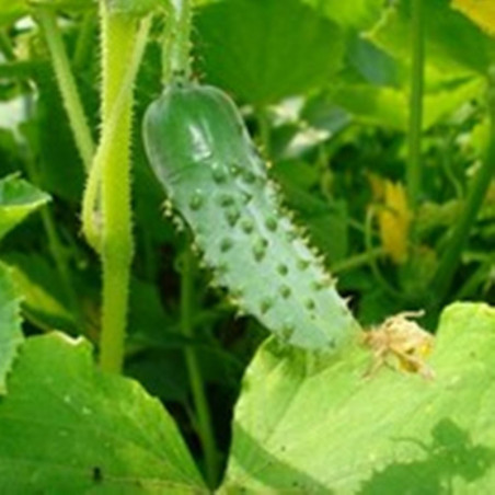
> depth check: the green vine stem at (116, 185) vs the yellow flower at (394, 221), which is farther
The yellow flower
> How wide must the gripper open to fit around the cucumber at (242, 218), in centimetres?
3.2 cm
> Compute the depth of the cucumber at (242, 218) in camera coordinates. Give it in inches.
30.7 in
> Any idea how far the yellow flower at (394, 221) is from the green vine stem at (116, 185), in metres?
0.245 m
